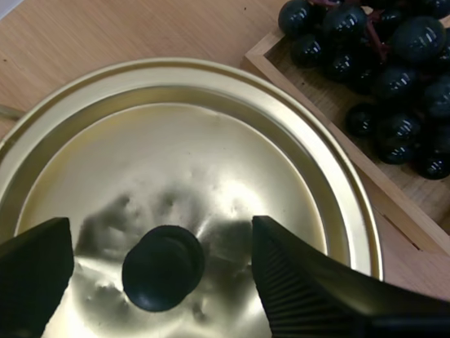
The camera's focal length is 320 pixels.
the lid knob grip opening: 2.4 cm
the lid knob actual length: 3.4 cm
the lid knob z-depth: 10.3 cm
